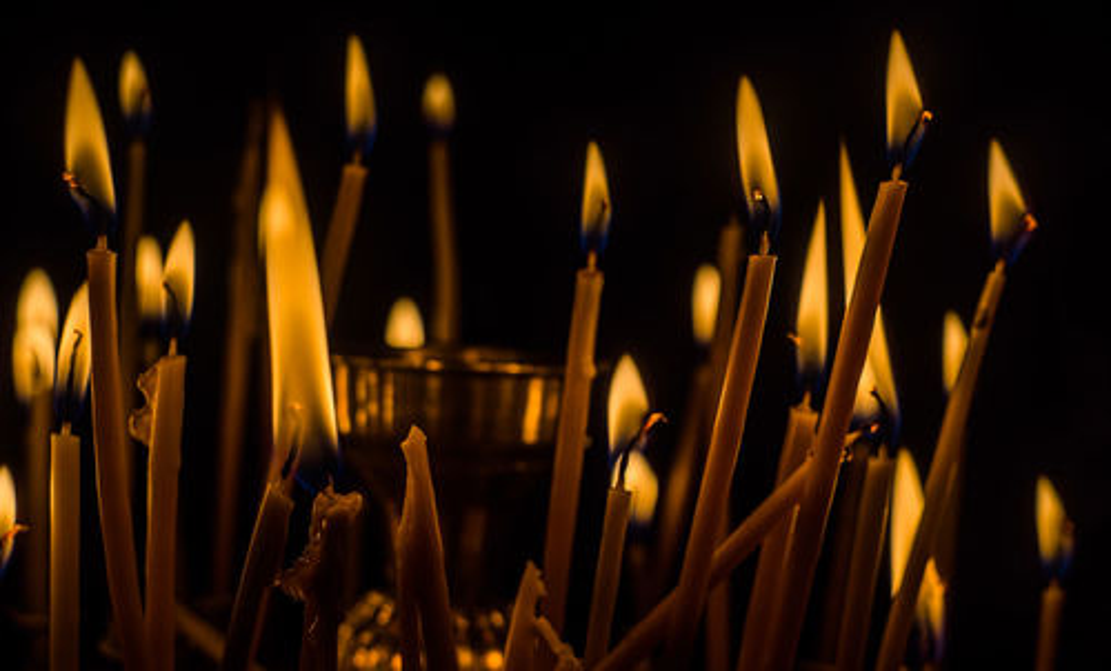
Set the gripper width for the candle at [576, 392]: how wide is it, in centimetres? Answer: 0.6 centimetres
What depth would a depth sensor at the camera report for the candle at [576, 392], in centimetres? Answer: 35.4 centimetres
